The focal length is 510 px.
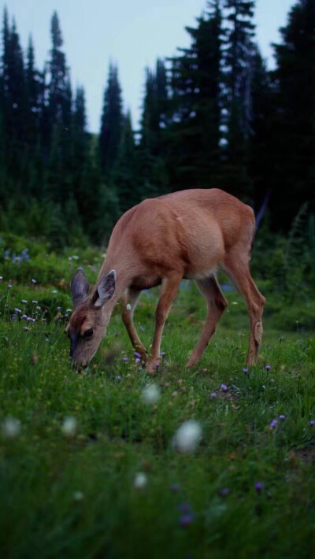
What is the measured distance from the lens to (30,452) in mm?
2502

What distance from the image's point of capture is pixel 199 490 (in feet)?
7.64

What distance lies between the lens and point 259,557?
2174 millimetres

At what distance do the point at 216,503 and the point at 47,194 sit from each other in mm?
27250

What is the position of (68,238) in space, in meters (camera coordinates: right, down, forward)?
(-2.70, -1.23, 15.55)

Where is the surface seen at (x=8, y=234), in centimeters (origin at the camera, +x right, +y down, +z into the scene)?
(-302, -92, 1034)

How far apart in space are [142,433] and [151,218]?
9.70ft

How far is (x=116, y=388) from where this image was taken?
3713mm

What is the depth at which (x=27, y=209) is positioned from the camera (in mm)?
17875

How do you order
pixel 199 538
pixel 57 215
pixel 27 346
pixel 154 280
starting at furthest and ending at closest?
1. pixel 57 215
2. pixel 154 280
3. pixel 27 346
4. pixel 199 538

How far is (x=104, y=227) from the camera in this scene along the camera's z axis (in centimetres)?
2117

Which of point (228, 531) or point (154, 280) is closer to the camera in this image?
point (228, 531)

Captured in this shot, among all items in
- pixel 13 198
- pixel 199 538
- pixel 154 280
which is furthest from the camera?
pixel 13 198

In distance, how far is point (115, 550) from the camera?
6.09ft

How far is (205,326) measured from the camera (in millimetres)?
6281

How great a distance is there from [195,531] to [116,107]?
67.7 meters

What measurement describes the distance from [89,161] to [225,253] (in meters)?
31.0

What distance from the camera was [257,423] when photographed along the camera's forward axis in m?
3.88

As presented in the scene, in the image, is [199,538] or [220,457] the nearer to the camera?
[199,538]

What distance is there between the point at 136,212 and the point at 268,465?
337cm

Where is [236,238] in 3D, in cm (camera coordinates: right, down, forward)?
(100, -52, 643)

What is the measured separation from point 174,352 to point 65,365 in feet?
6.60

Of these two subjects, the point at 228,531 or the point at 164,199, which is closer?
the point at 228,531
